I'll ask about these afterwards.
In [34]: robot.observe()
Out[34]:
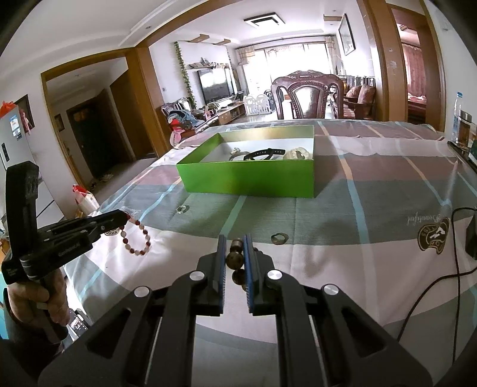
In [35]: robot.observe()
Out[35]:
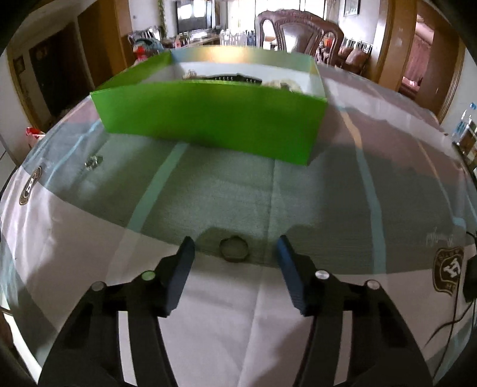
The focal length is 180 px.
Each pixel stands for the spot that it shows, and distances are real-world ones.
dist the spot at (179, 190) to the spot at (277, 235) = 89 mm
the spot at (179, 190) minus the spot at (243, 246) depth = 28 mm
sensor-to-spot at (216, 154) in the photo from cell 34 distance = 507 mm
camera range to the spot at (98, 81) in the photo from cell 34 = 2691 mm
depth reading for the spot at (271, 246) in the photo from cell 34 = 237 mm
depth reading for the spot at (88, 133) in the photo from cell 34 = 3279 mm
